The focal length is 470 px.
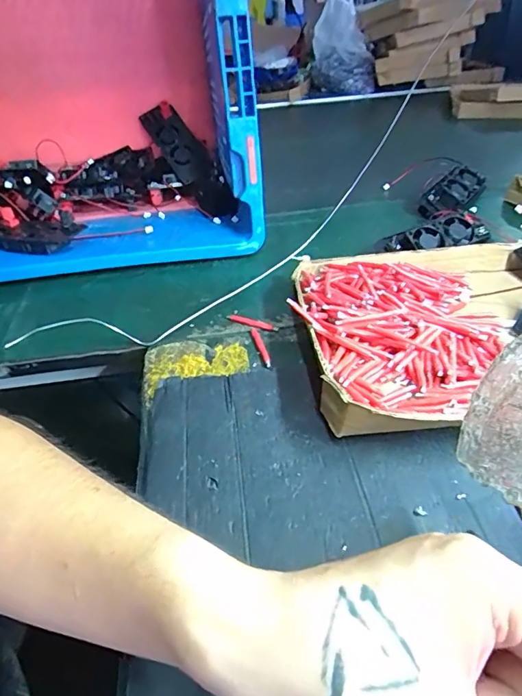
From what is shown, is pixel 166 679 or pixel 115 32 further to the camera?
pixel 115 32

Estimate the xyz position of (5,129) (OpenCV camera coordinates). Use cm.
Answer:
(-39.6, -34.0, 72.6)

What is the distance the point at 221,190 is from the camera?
0.681 m

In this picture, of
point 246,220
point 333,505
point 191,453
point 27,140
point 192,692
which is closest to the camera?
point 192,692

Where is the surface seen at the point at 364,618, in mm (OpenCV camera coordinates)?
(33, 87, 151)

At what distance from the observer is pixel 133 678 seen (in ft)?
0.773

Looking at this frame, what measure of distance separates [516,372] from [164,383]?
0.278 metres

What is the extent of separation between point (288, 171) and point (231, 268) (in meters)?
0.842

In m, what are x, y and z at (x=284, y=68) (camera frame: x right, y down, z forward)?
(0.073, -0.870, 1.454)

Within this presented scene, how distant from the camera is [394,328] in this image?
0.398 meters

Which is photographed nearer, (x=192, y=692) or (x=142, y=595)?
(x=142, y=595)

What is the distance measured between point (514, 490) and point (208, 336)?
0.295m

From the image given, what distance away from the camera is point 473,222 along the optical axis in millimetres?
548

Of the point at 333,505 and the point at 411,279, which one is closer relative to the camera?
the point at 333,505

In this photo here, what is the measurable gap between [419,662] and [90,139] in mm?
809

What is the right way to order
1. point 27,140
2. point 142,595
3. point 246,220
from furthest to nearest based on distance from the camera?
point 27,140
point 246,220
point 142,595

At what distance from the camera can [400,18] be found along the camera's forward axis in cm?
124.2

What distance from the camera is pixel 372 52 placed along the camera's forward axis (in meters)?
1.423

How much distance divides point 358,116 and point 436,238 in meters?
0.979

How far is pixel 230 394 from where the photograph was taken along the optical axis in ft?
1.292

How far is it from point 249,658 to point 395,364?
264 millimetres

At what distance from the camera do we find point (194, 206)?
2.280 feet

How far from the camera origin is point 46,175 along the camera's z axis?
69.5 centimetres
